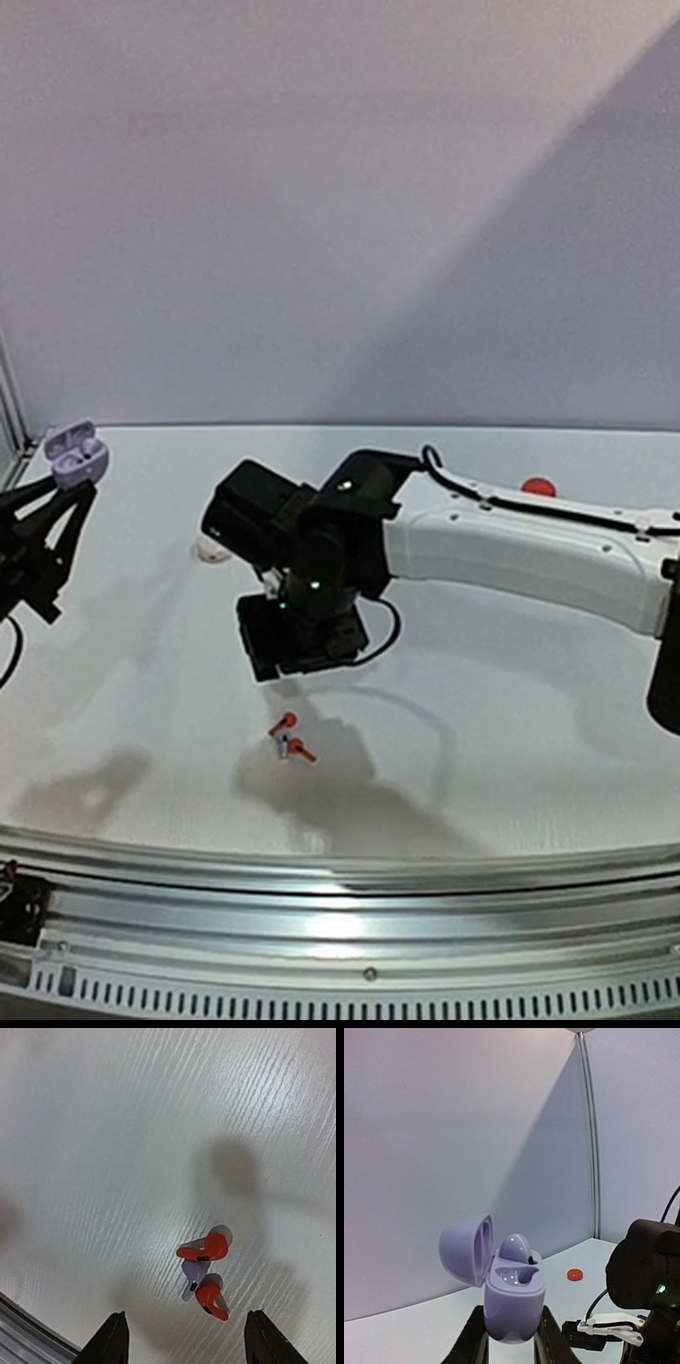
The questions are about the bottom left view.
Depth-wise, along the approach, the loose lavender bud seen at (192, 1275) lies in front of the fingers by 0.067 m.
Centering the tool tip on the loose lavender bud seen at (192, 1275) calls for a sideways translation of 0.005 m right.
